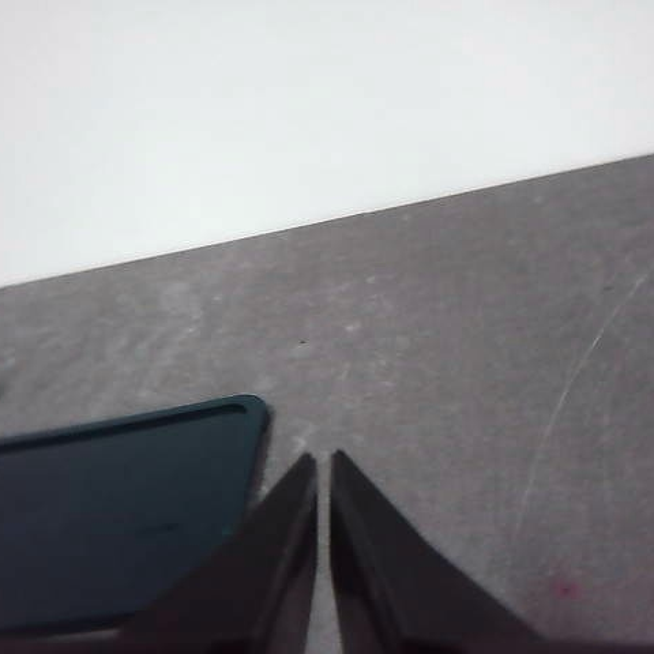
The remaining forward travel before the fingers are even with the dark rectangle at (79,518) is 18.4 cm.
In the wrist camera view, aligning the jaws with the dark rectangle at (79,518) takes a move of 13.7 cm left and 15.7 cm down.
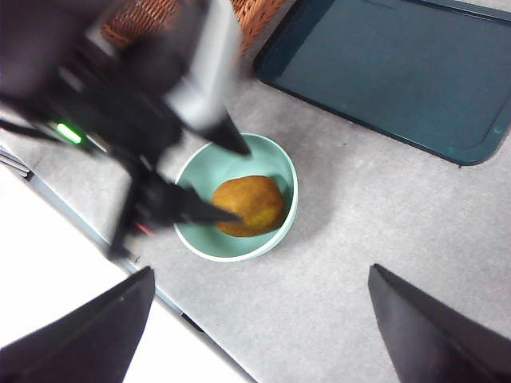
The remaining forward travel before the fingers are even with the golden fruit at (247,203) is 19.0 cm.
In the wrist camera view, aligning the jaws with the dark rectangular plate at (390,71) takes a move of 13.2 cm right and 5.2 cm up.
